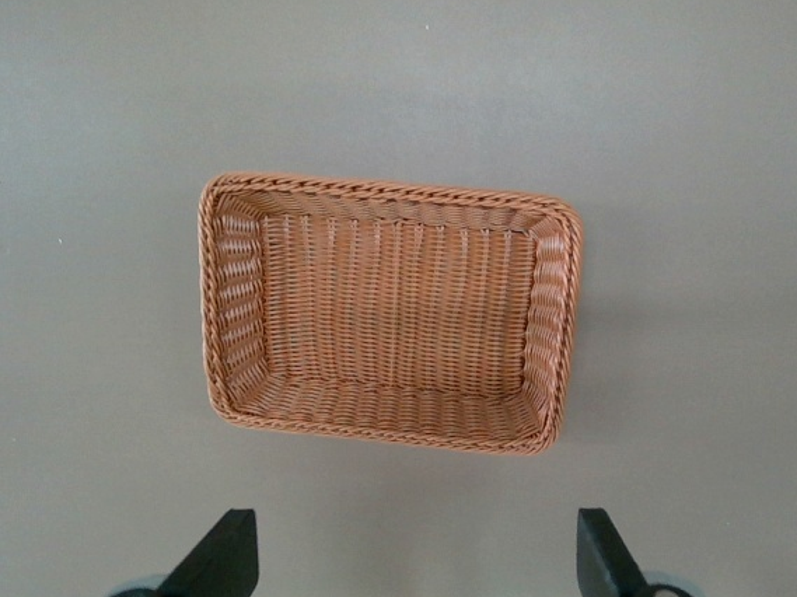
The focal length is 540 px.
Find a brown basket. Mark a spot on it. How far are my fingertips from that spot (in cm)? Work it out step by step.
Where the fingertips would meet: at (418, 521), depth ~ 16.4 cm
Brown basket: at (385, 187), depth ~ 44.4 cm
Forward = object depth - fingertip depth = 44.4 - 16.4 = 28.0 cm
Right of the fingertips ~ -4.4 cm
Down from the fingertips ~ -16.7 cm
Straight-line distance = sqrt(forward**2 + right**2 + down**2) = sqrt(28.0**2 + (-4.4)**2 + (-16.7)**2) = 32.9 cm
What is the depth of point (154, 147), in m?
0.53
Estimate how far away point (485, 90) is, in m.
0.50
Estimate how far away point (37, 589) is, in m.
0.67
